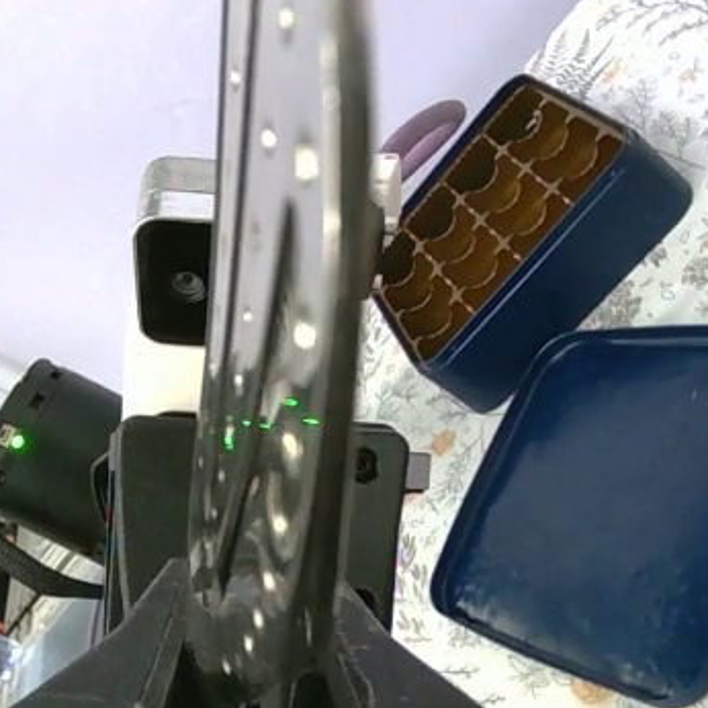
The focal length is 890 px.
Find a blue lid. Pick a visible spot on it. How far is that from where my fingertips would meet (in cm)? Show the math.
Where the fingertips would meet: at (255, 573), depth ≈ 14.9 cm
Blue lid: at (639, 475), depth ≈ 44.7 cm
Ahead = object depth − fingertip depth = 44.7 − 14.9 = 29.8 cm
Right of the fingertips ≈ 19.3 cm
Down from the fingertips ≈ -1.3 cm
Distance = √(ahead² + right² + down²) = √(29.8² + 19.3² + (-1.3)²) = 35.5 cm
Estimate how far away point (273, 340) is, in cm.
7.1
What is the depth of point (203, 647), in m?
0.095
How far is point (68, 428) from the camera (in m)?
0.291
